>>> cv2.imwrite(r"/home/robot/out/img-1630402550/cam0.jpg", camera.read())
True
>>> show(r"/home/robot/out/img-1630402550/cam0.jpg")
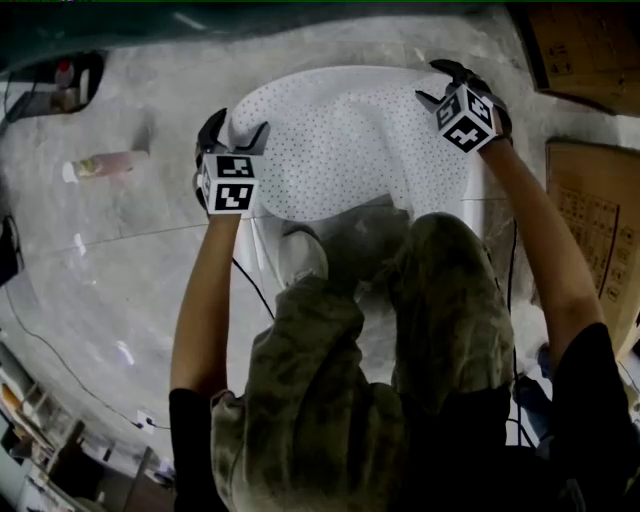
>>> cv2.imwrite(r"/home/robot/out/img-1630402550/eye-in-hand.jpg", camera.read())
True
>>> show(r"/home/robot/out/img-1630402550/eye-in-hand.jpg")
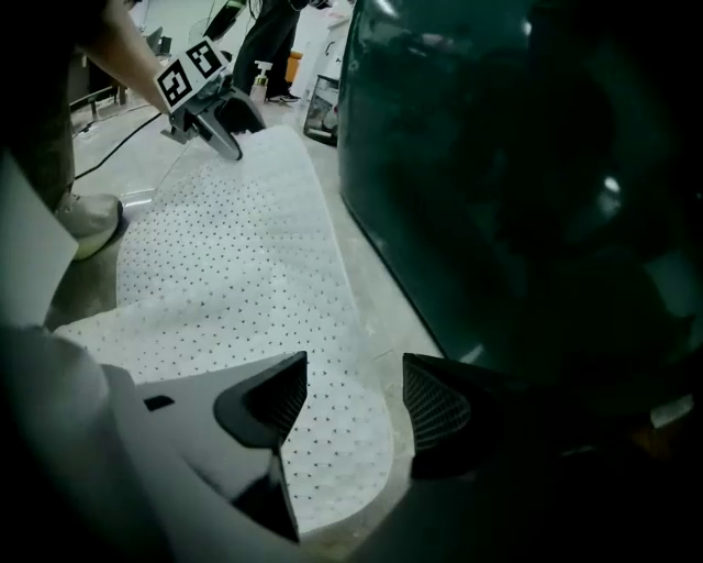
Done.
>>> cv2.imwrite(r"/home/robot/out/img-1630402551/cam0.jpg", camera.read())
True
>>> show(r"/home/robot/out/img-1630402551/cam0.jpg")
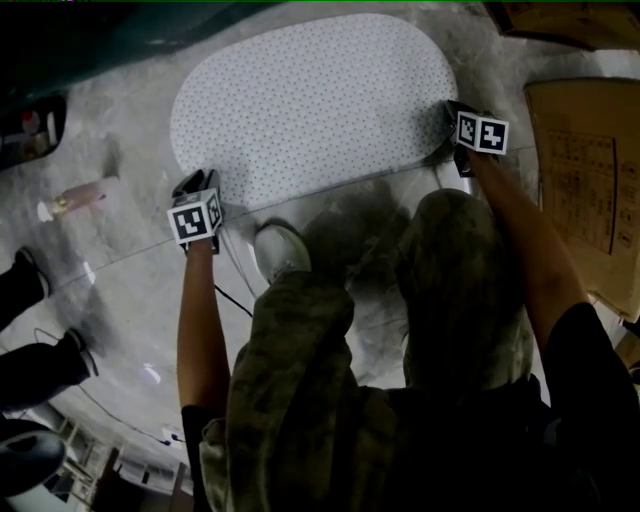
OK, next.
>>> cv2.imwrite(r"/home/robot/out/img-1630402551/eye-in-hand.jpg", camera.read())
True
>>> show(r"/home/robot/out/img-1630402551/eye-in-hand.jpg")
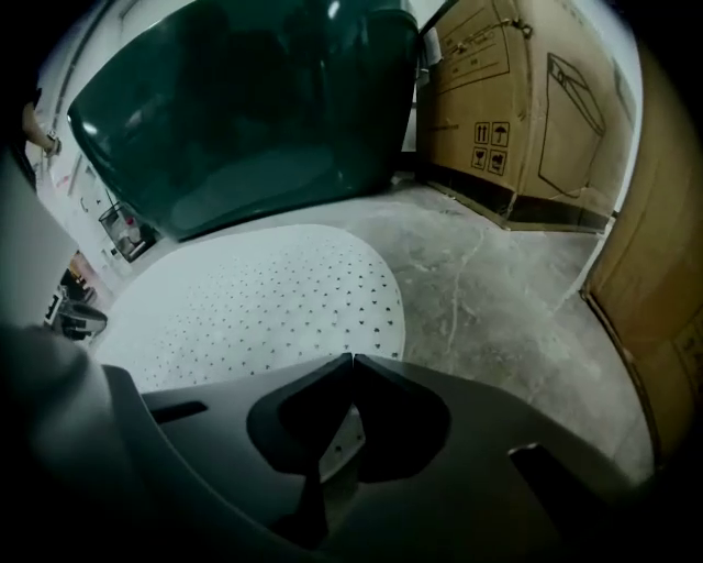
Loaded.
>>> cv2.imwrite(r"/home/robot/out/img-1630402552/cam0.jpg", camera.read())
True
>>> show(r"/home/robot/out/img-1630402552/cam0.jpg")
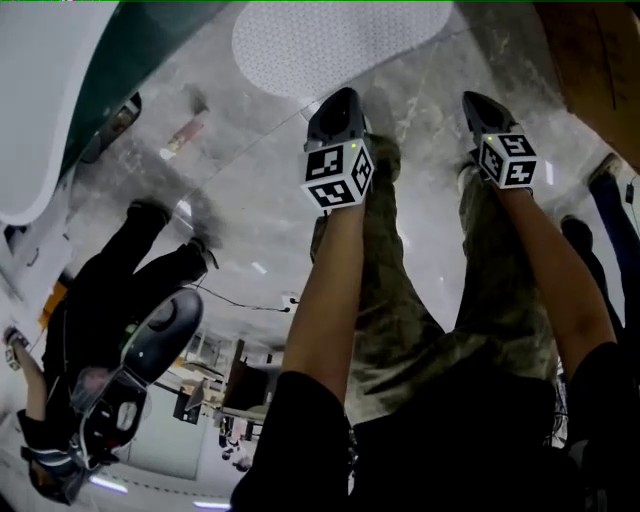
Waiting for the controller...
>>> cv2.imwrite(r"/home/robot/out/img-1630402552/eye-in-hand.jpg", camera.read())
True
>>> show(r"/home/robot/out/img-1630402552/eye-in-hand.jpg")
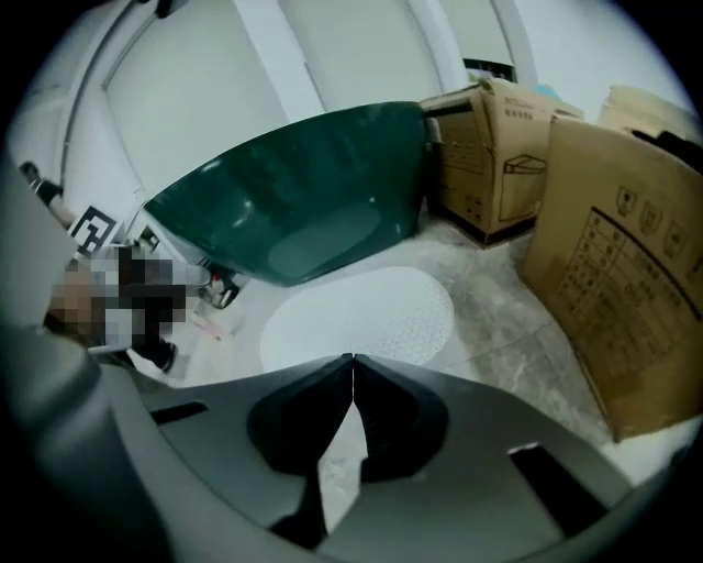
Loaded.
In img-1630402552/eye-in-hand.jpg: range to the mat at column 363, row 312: 55 centimeters
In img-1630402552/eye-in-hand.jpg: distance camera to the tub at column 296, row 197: 49 centimeters
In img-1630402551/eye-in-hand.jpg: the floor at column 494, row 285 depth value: 16 centimeters
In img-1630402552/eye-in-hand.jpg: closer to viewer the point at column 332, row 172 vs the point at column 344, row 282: the point at column 332, row 172
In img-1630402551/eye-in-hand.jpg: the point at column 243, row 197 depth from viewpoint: 36 centimeters
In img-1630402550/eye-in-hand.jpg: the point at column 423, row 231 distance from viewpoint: 25 centimeters
